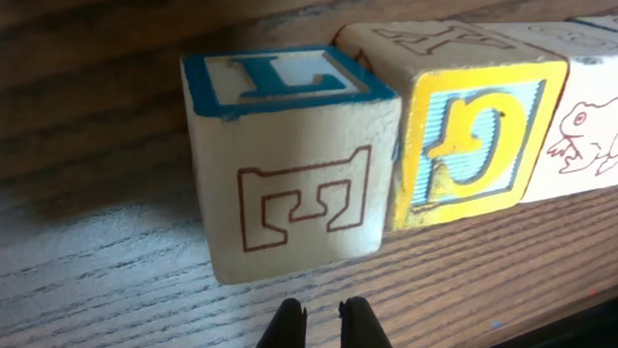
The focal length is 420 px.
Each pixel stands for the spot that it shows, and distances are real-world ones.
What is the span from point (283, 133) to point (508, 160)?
4.3 cm

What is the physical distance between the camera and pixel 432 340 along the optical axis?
15.8 centimetres

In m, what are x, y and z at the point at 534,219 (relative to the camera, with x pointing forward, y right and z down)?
(0.138, 0.076, 0.015)

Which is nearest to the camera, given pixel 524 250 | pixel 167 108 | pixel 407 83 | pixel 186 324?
pixel 407 83

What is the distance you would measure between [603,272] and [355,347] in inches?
6.21

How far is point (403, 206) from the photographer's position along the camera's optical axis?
0.072 meters

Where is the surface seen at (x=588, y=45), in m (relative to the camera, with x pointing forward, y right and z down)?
(0.076, 0.052, -0.024)

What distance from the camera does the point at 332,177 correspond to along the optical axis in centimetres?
6.3

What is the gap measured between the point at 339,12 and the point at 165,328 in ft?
0.290

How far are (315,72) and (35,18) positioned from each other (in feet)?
0.148

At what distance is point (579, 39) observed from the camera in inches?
3.13

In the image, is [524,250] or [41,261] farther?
[524,250]

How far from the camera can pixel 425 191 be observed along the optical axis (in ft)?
0.233

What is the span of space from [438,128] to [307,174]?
22 millimetres

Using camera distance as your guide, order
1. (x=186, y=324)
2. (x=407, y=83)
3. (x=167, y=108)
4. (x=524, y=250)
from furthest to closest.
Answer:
(x=524, y=250), (x=186, y=324), (x=167, y=108), (x=407, y=83)

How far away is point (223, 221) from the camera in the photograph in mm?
61

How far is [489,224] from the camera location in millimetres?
132

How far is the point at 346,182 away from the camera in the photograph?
6.4cm

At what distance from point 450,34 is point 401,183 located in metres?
0.032

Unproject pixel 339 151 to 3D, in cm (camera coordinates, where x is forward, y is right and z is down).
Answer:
(6.1, 0.5, -0.3)

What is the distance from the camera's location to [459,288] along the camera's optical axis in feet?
0.476

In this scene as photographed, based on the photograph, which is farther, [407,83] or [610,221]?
[610,221]
